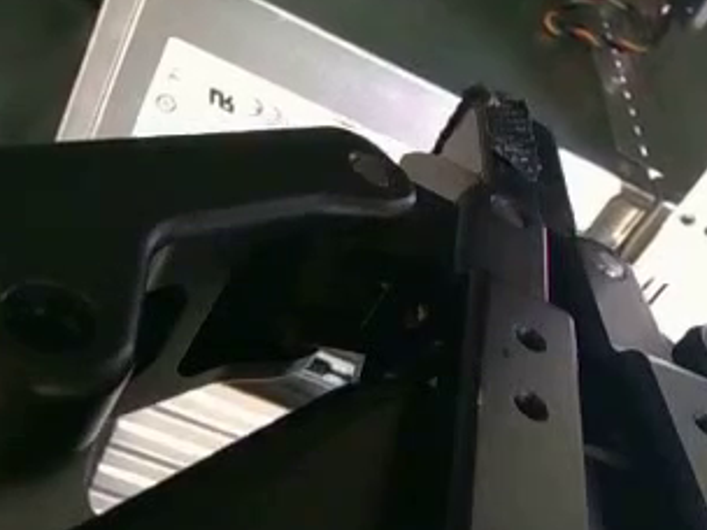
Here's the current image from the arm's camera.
Relative to the camera, the surface at (505, 87) sits at a depth of 23 centimeters.
The surface at (508, 49) has a depth from the camera of 25 centimeters.
Looking at the surface at (654, 275) and the surface at (561, 49), what sits nearer the lens is the surface at (654, 275).
Looking through the camera, the surface at (703, 89) is about 23 centimeters away.
From where the picture was taken, the surface at (98, 375) is about 7 centimeters away.
In camera coordinates, the surface at (280, 15) has a depth of 21 centimeters.
